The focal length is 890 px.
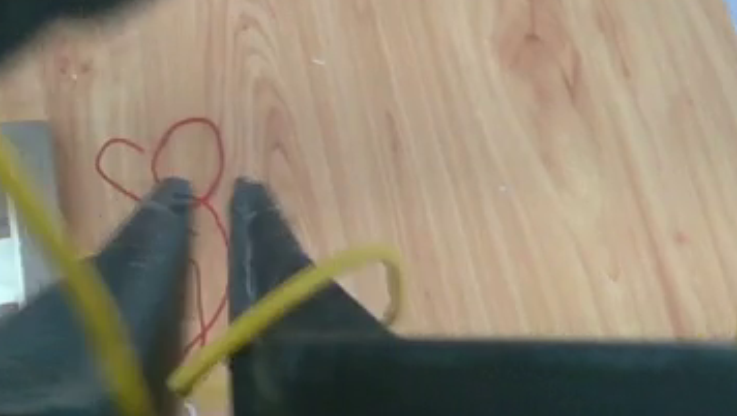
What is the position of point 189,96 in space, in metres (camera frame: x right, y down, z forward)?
(-0.095, -0.059, 0.463)

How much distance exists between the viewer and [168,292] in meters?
0.098

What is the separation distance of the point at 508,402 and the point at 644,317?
1.704ft

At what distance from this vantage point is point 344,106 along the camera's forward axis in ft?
1.623

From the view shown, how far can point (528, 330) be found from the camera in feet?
1.649

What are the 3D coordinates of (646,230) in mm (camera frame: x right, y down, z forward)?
(158, 11, 545)

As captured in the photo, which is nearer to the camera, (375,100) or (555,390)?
(555,390)

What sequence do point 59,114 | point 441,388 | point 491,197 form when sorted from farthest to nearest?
1. point 491,197
2. point 59,114
3. point 441,388

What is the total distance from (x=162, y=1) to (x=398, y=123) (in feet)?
0.486

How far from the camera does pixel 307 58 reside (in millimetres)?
493

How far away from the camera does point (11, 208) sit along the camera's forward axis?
1.289 feet

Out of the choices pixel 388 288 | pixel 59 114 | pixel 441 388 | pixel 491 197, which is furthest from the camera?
pixel 491 197

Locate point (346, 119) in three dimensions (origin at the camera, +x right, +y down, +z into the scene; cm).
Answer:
(-1.3, -5.0, 49.3)

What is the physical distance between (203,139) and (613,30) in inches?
10.85

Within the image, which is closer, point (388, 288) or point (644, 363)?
point (644, 363)

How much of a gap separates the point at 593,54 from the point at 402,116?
0.455 feet

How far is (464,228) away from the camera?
0.503 m

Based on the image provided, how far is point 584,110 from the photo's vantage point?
0.551m

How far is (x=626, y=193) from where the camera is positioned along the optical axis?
54.7cm

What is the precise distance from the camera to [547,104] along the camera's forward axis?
54.3cm

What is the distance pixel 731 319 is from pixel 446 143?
0.194m

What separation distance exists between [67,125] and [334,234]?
0.492 feet

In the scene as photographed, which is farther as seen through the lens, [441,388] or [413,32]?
[413,32]
